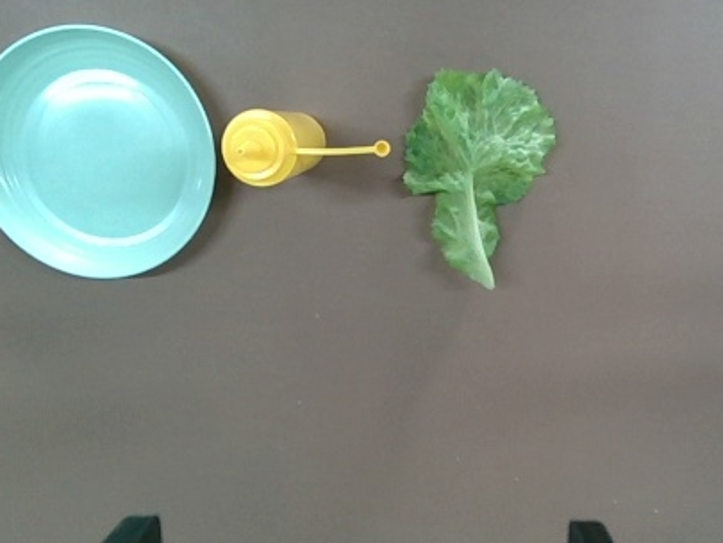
How far into the scene is pixel [454, 68], counting from the camera (cm)?
=> 55.4 cm
depth of pixel [177, 95]
[cm]
=> 56.1 cm
Between pixel [652, 268] and pixel [379, 102], what's the distance (cm)?
=> 27.0 cm
how far pixel [454, 68] from pixel [436, 234]
[cm]
=> 13.4 cm
How far is pixel [645, 52] from me, looking through this camera (cm)?
=> 53.8 cm
Let me know the depth of pixel [436, 234]. [cm]
=> 56.5 cm
